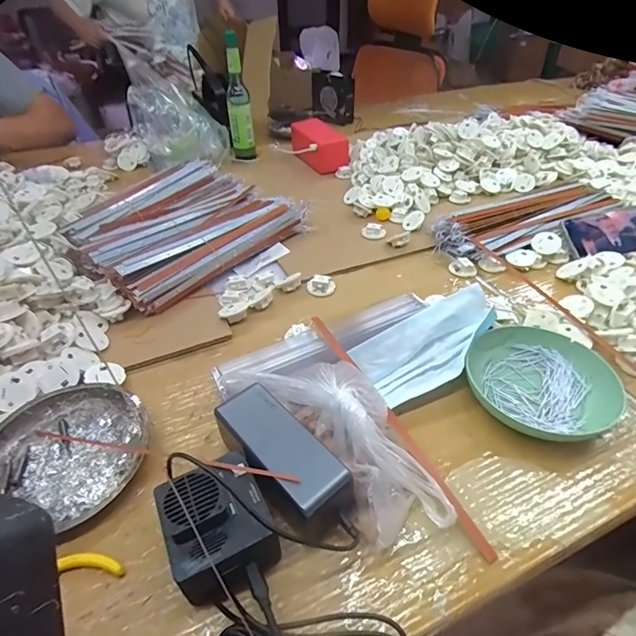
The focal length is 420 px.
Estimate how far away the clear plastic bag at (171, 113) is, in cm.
84.9
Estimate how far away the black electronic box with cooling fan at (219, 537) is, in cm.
31.1
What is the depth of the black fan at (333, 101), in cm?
113.7
